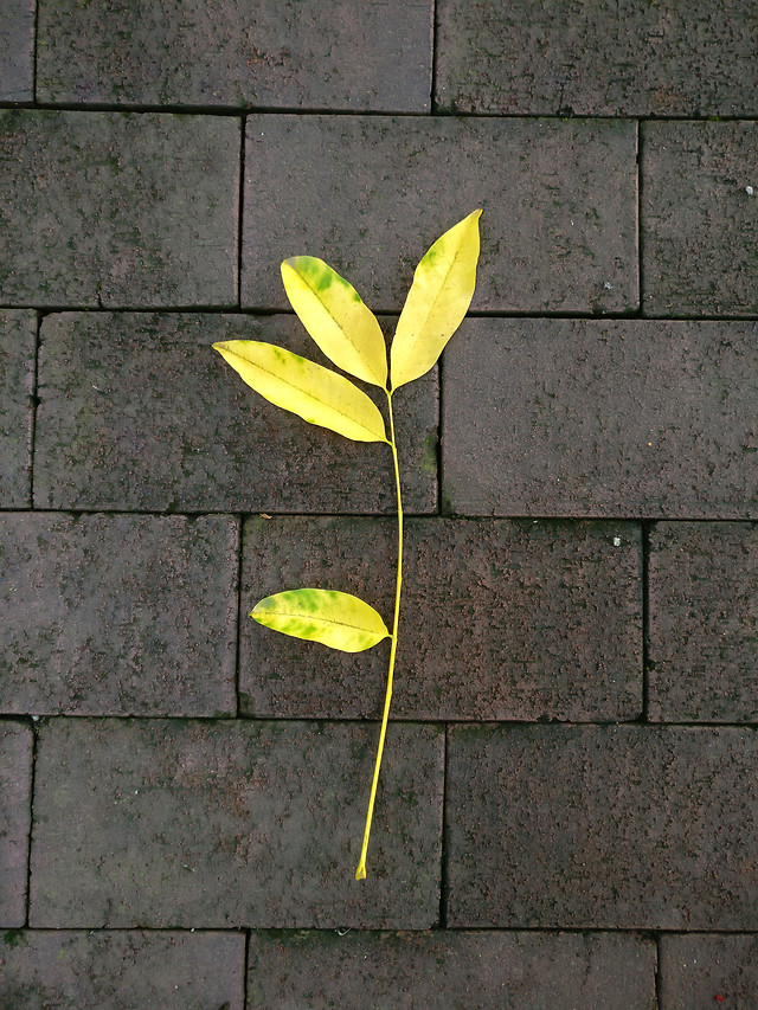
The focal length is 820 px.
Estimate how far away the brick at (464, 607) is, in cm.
43.8
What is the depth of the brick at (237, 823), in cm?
43.3
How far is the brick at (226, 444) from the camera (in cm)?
44.0
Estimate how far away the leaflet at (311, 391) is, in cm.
41.3
